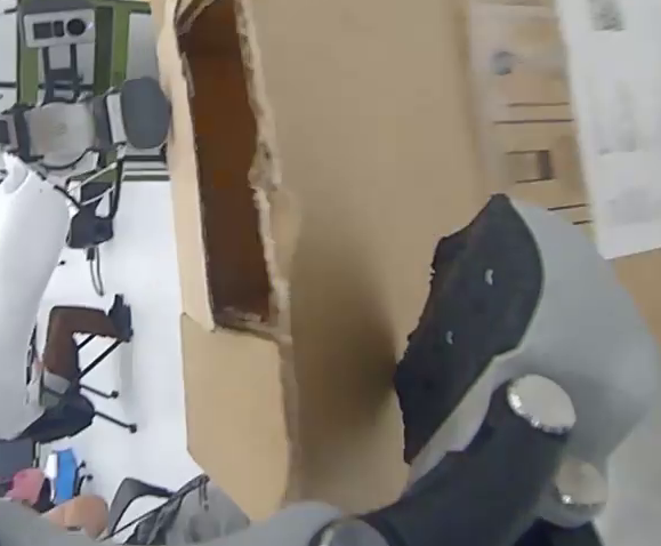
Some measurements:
Of the spot at pixel x=635, y=177 and the spot at pixel x=136, y=298, the camera is farther from the spot at pixel x=136, y=298.
The depth of the spot at pixel x=564, y=265 is 9 centimeters.
Relative to the camera, the spot at pixel x=550, y=348 sits at a depth of 8 centimeters.
Comparing the spot at pixel x=73, y=287 and the spot at pixel x=129, y=129, the smaller distance from the camera belongs to the spot at pixel x=129, y=129.
In this image, the depth of the spot at pixel x=625, y=202 is roughly 25 centimeters.
